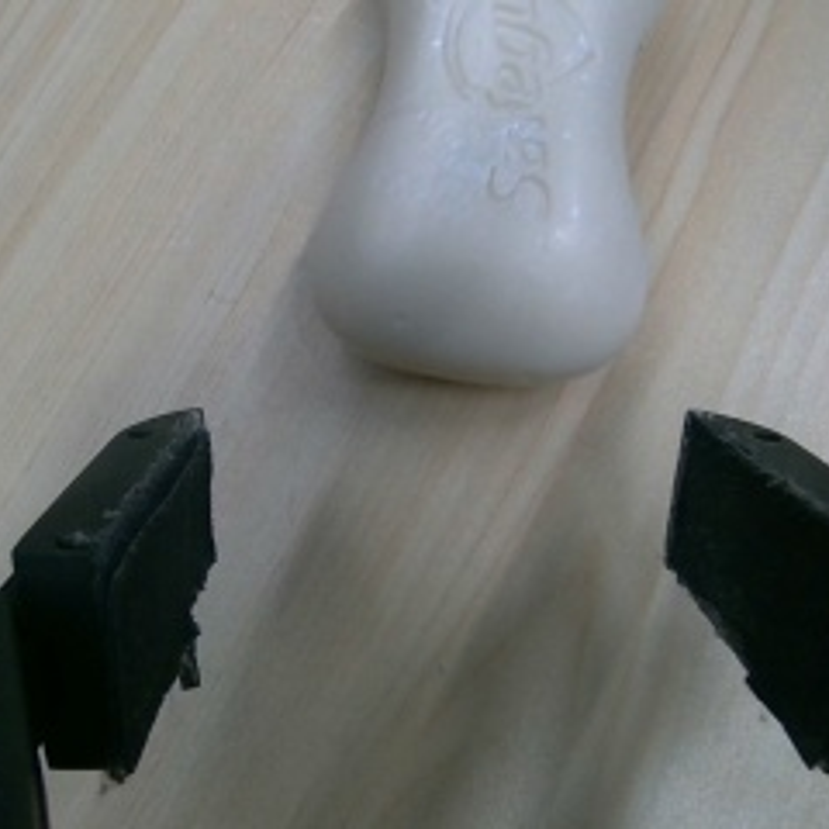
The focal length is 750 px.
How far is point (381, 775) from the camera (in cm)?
12.1
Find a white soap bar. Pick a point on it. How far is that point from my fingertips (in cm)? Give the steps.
Where the fingertips would meet: pixel (440, 464), depth ~ 11.4 cm
White soap bar: pixel (474, 250), depth ~ 10.5 cm
Ahead = object depth - fingertip depth = 10.5 - 11.4 = -0.9 cm
Right of the fingertips ~ 0.4 cm
Down from the fingertips ~ -3.1 cm
Distance = sqrt(ahead**2 + right**2 + down**2) = sqrt((-0.9)**2 + 0.4**2 + (-3.1)**2) = 3.3 cm
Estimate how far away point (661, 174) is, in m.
0.138
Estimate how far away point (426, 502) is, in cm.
13.0
